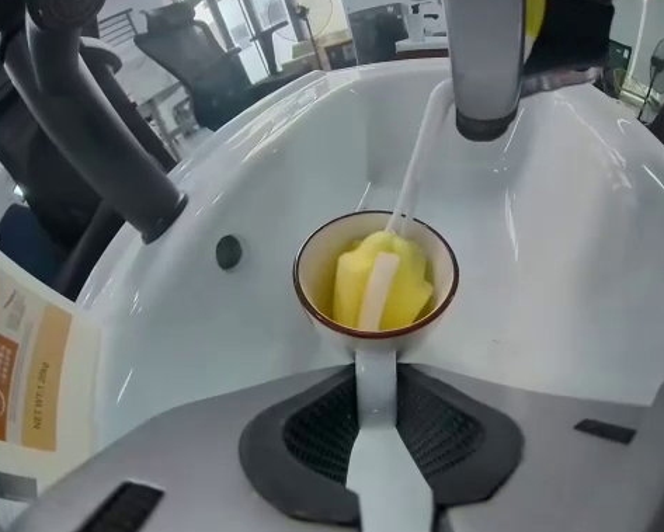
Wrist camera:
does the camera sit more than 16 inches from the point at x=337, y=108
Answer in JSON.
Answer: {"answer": false}
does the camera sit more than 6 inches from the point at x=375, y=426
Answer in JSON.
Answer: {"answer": false}
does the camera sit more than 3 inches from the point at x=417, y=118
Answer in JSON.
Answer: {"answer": true}
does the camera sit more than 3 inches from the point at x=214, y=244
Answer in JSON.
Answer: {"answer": true}
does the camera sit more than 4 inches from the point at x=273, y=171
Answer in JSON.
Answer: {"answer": true}
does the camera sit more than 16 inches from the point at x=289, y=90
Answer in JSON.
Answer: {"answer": false}
